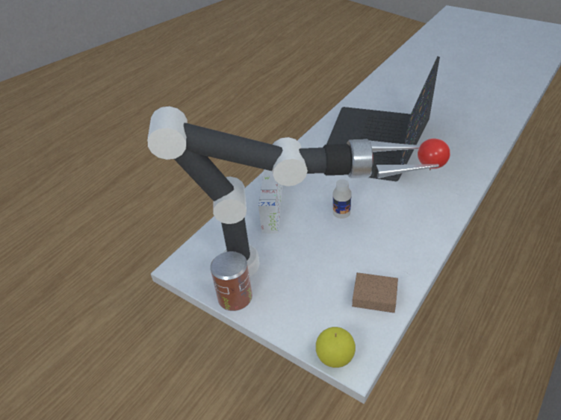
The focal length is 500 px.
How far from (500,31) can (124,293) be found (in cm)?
176.8

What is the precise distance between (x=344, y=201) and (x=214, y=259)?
14.21 inches

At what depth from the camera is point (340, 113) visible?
1.56 m

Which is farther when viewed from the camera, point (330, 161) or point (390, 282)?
point (390, 282)

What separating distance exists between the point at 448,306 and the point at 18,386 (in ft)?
4.77

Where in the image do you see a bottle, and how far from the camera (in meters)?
(341, 199), 1.181 meters

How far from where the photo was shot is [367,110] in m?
1.56

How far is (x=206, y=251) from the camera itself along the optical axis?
116.9 centimetres

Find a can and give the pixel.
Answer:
(231,280)

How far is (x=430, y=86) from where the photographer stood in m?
1.28

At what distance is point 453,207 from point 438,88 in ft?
1.94

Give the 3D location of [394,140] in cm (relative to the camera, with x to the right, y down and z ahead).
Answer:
(32.6, -20.0, 142.8)

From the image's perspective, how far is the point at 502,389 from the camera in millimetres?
1502

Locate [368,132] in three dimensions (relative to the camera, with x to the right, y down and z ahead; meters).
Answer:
(0.260, -0.230, 1.469)

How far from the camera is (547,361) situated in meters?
1.56

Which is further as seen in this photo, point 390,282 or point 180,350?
point 180,350

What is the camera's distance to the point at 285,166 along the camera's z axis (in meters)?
0.92

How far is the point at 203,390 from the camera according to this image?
1.56 meters

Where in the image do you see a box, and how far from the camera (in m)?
[375, 292], 1.014 m
